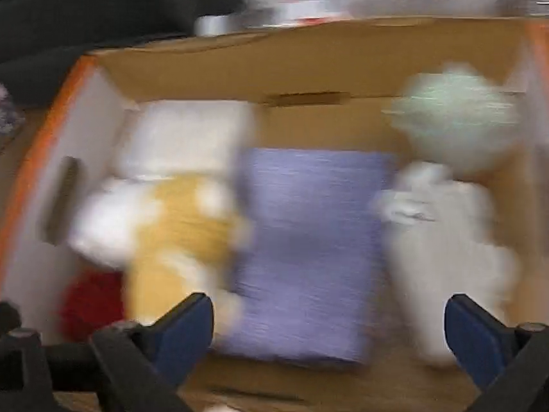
estimated width of the cloth at x=310, y=269 = 0.079 m.
the cloth at x=310, y=269 observed depth = 0.272 m.
